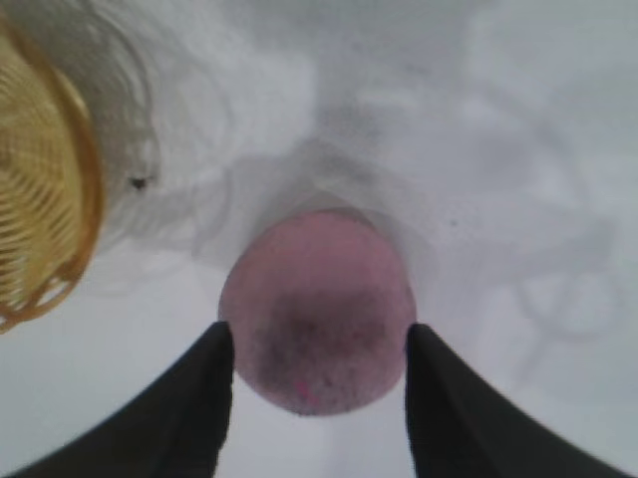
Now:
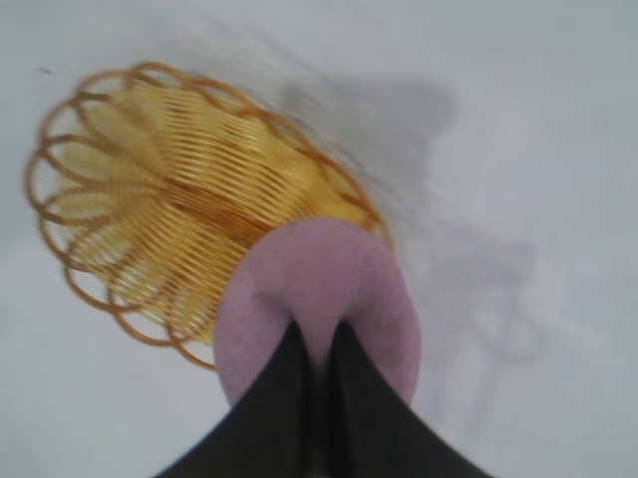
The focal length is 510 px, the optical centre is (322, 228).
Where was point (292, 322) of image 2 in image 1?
moved
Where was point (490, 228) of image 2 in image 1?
[316, 57]
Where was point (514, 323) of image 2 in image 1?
[384, 193]
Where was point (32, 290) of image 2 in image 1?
out of view
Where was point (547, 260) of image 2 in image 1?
[411, 88]
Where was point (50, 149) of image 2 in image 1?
out of view
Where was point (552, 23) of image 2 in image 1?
out of view
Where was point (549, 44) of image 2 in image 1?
out of view
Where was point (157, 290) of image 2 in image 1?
out of view
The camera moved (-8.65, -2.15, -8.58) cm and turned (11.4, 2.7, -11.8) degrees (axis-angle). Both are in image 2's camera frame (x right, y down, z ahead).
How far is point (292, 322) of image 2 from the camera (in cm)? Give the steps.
Same point in image 1: it moved, so can't triangulate
Depth by eye ≈ 11.8 cm
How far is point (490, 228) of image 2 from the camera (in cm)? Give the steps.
Same point in image 1: (316, 57)
Lens distortion: small
Corrected for the turn = (316, 57) rotated by (-11.4, -2.7, 11.8) degrees = (316, 163)
Shift in x = 316 - 490 = -174 px
Pixels from centre = 316 - 322 = -6 px
Depth = (focal length * move right - pixels from centre * move ahead) / shift = (510 * (-8.65) - (-6) * (-8.58)) / (-174) = (-4411.5 - 51.48) / (-174) = -4462.98 / (-174) = 25.6 cm
